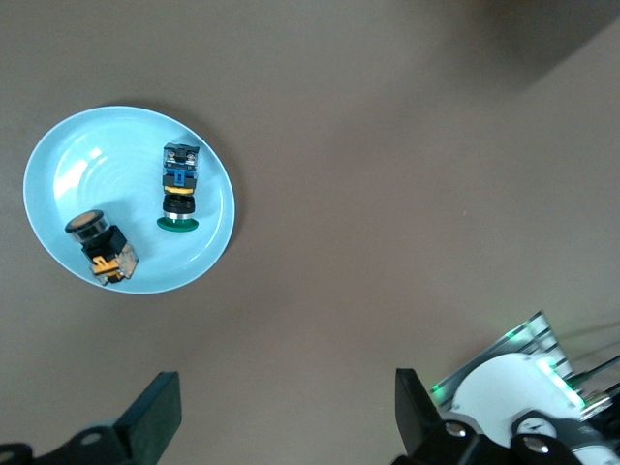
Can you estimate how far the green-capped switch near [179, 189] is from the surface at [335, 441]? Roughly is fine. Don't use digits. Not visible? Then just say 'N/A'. forty-three centimetres
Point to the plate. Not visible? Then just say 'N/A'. [68, 156]
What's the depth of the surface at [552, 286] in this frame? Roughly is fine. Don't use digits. fifty-two centimetres
